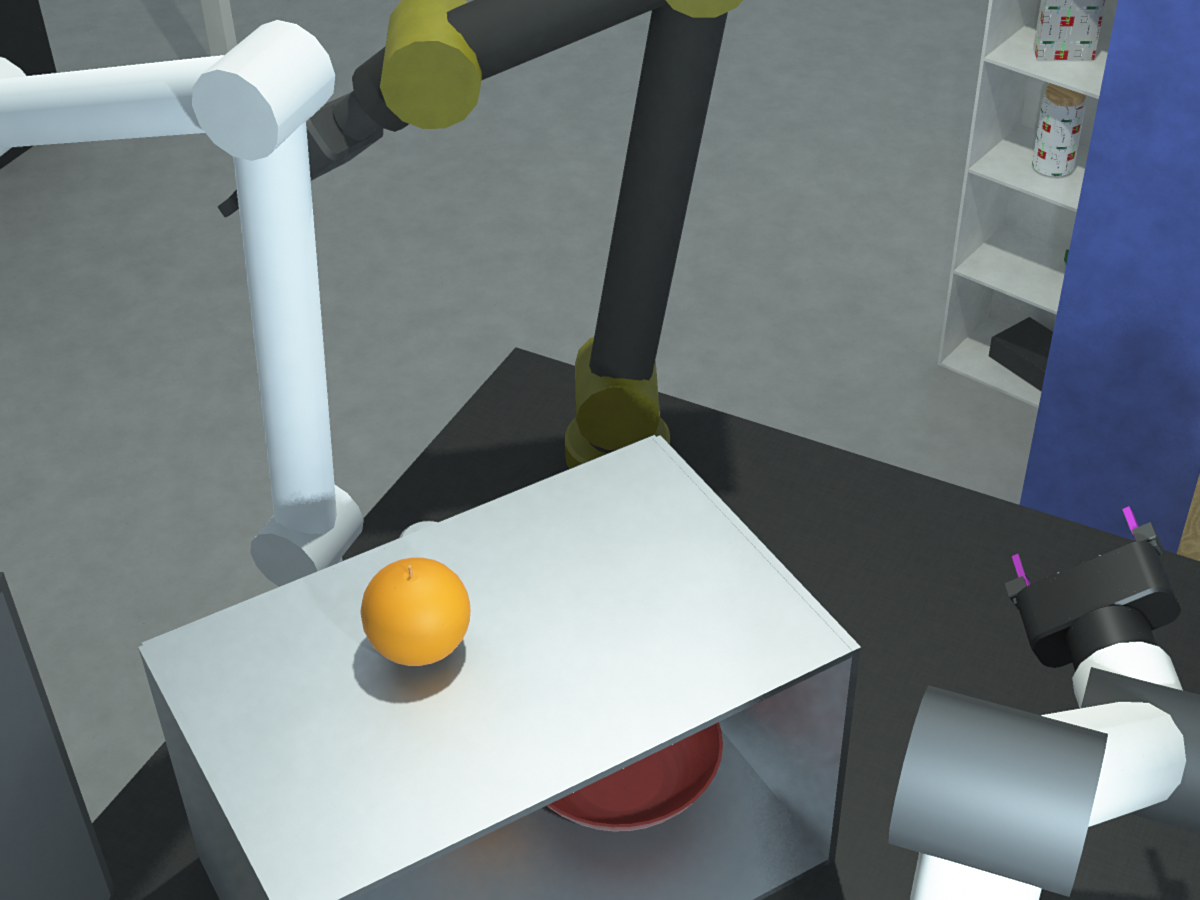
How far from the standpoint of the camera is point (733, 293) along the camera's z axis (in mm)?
3392

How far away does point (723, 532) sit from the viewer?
1432 mm

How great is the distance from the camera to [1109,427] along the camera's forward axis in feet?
8.065

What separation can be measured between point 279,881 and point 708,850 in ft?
1.524

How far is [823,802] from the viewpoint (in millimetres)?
1478

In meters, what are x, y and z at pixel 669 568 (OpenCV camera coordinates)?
(0.056, 0.096, 1.402)

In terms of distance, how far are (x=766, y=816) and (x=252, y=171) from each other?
0.724 meters

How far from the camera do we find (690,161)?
1.644 meters

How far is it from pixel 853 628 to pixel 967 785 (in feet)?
2.536

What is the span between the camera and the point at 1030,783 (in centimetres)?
94.7

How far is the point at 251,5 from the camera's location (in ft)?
14.231

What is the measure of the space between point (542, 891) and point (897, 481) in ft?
2.113

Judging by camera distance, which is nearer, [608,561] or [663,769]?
[608,561]

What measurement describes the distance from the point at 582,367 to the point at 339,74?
2.431 m

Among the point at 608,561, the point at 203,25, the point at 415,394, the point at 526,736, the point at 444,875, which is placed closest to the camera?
the point at 526,736

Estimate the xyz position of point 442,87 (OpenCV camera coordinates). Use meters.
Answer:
(-0.138, -0.319, 1.519)

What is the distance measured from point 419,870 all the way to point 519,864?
87 millimetres

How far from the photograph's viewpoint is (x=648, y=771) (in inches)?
62.27

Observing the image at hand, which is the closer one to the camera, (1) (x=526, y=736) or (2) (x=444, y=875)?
(1) (x=526, y=736)

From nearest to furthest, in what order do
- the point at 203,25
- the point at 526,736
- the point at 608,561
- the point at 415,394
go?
the point at 526,736, the point at 608,561, the point at 415,394, the point at 203,25

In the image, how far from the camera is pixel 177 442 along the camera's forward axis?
121.58 inches

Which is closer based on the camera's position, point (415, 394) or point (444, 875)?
point (444, 875)

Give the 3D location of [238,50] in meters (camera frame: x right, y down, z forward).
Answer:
(-0.256, -0.283, 1.224)
